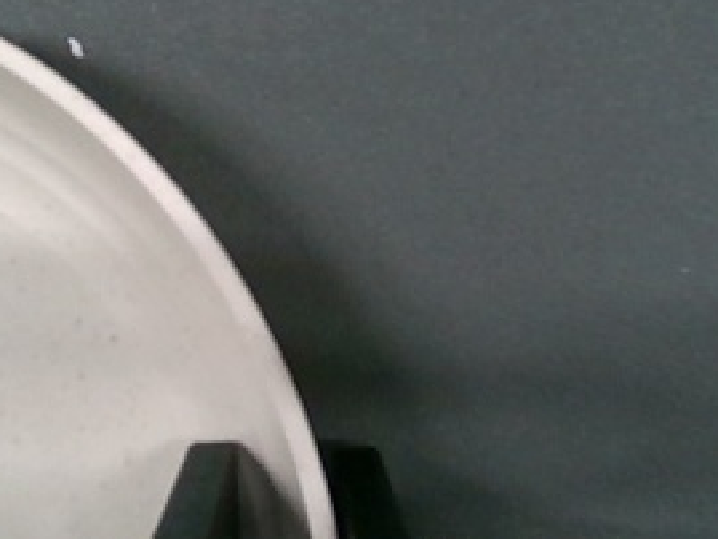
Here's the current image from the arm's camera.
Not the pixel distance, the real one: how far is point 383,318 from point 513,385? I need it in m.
Just about 0.023 metres.
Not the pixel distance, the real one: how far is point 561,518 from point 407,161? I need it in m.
Just about 0.062 metres.
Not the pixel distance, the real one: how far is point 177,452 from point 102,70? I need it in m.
Just about 0.063 metres.
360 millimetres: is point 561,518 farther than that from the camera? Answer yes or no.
No.
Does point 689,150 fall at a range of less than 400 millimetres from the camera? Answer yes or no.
Yes.
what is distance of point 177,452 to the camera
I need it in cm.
Close to 16.9 centimetres.
